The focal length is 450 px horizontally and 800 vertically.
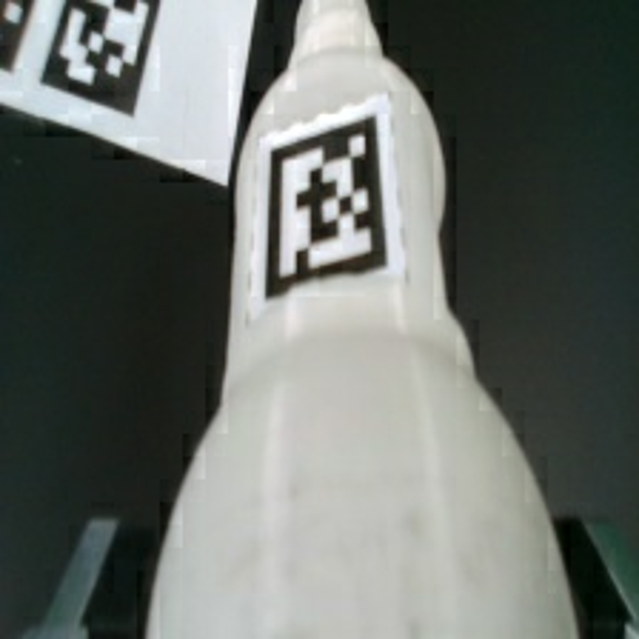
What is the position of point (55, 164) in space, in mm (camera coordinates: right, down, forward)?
(-131, -41, 221)

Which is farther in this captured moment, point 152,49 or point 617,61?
point 617,61

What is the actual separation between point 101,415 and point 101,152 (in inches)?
3.05

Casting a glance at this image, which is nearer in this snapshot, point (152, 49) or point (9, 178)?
point (9, 178)

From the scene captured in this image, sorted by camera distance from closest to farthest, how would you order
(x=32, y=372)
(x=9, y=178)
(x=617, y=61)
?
(x=32, y=372) → (x=9, y=178) → (x=617, y=61)

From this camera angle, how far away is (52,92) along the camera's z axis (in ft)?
0.75

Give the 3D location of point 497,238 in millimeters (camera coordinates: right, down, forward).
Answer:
(94, -23, 243)

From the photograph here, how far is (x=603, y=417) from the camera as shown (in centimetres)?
22.5

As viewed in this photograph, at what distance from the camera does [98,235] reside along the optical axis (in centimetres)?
21.5

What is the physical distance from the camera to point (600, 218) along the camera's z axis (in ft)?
0.84

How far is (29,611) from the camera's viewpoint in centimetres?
17.4

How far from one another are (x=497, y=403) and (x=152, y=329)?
0.17 m

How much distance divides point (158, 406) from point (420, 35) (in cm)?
19.0

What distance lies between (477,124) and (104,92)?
0.20 m

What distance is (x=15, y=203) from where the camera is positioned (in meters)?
0.21

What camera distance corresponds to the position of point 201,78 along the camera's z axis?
0.24 meters

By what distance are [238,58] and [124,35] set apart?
60mm

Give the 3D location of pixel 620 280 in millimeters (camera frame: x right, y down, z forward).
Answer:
(161, -10, 246)

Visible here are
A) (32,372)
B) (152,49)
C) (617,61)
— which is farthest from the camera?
(617,61)

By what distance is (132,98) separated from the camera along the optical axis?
234mm

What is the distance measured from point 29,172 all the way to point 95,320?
0.06 meters

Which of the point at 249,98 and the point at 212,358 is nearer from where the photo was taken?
the point at 212,358

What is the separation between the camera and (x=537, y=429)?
219mm
